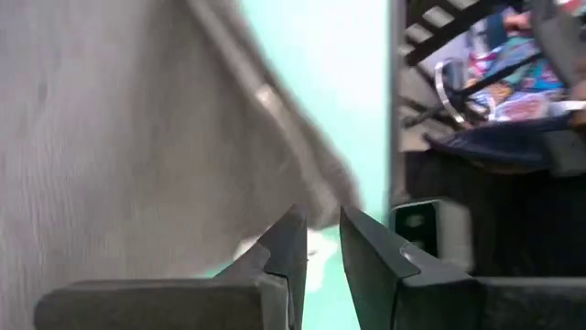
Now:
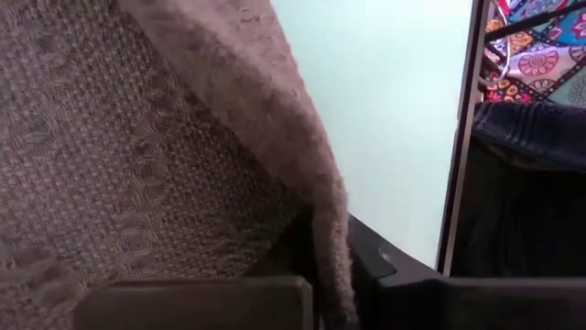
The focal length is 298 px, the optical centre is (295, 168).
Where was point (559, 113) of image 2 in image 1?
[520, 122]
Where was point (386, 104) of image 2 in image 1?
[327, 79]
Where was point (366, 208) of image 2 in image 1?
[322, 130]
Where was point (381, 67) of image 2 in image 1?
[320, 61]
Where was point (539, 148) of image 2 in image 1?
[511, 151]
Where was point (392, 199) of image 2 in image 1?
[339, 128]
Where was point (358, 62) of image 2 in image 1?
[306, 58]
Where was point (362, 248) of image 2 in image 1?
on the gripper
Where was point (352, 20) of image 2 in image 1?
[300, 39]
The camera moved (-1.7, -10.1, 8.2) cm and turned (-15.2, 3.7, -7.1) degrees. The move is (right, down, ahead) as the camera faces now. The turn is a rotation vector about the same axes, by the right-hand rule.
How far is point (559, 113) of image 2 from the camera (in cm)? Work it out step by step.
In image 1: (520, 122)
Lens distortion: small
Without the rotation = (520, 122) rotated by (15.2, -3.7, 7.1) degrees = (513, 69)
Disparity in x = 513 - 559 = -46 px
Pixels from centre = 513 - 295 = 218 px
Depth = (focal length * move right - pixels from centre * move ahead) / disparity = (298 * (-1.7) - 218 * 8.2) / (-46) = (-506.6 - 1787.6) / (-46) = -2294.2 / (-46) = 49.9 cm
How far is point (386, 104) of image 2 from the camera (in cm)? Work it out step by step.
In image 1: (327, 79)
Lens distortion: small
Without the rotation = (327, 79) rotated by (15.2, -3.7, 7.1) degrees = (328, -12)
Disparity in y = -12 - 104 = -116 px
Pixels from centre = -12 - 168 = -180 px
Depth = (focal length * move down - pixels from centre * move ahead) / disparity = (298 * (-10.1) - (-180) * 8.2) / (-116) = (-3009.8 - (-1476)) / (-116) = -1533.8 / (-116) = 13.2 cm
